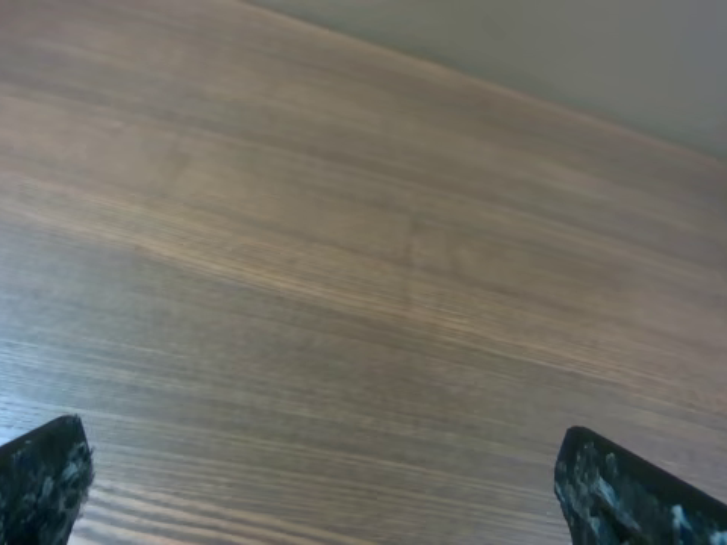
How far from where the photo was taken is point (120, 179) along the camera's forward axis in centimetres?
30.2

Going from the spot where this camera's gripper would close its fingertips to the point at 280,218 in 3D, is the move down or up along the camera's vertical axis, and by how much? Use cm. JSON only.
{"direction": "up", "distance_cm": 6.9}

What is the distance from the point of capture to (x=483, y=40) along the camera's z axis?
55.4 cm

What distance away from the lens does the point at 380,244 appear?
336mm

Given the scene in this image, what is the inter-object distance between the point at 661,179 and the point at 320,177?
391mm

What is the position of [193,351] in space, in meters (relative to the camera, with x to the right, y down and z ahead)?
(-0.086, 0.040, 0.241)

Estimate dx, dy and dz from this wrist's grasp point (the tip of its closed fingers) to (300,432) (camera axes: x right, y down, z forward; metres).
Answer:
(-0.023, 0.042, 0.137)

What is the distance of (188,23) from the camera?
0.458 metres

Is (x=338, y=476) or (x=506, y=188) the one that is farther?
(x=506, y=188)

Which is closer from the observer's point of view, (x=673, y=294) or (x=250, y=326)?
(x=250, y=326)

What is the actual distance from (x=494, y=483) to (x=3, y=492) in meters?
0.226

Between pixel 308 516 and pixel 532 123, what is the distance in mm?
467

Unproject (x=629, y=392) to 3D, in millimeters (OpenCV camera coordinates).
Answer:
(166, 76, 318)

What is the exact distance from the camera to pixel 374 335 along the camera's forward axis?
0.284 meters

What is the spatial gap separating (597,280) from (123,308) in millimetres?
332

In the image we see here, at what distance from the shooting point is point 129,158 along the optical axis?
316 millimetres

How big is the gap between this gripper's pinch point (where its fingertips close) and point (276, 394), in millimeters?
152

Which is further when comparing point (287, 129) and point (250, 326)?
point (287, 129)

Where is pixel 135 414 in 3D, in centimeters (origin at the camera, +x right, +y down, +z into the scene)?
(-10.2, 6.3, 21.2)

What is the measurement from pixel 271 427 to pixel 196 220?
14.0 cm

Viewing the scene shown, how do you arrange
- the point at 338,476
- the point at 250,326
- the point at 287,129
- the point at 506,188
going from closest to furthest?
the point at 338,476 < the point at 250,326 < the point at 287,129 < the point at 506,188

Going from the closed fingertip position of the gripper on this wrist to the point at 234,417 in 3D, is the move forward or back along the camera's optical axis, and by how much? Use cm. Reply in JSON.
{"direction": "forward", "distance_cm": 13.1}

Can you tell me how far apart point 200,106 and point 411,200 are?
7.10 inches

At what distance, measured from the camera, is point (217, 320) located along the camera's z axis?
0.844ft

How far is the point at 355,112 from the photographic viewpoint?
43.9 cm

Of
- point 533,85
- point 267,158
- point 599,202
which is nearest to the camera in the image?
point 267,158

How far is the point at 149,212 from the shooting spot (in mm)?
290
